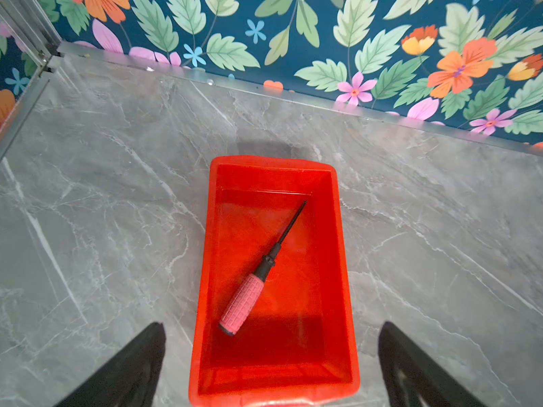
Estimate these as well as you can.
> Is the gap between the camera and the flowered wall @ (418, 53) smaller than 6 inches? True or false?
False
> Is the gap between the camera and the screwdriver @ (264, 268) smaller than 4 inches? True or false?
False
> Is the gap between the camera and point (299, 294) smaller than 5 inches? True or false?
False
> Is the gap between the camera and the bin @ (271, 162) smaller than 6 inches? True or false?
False
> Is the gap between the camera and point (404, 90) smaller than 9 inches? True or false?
False
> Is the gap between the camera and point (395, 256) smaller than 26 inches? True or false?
True
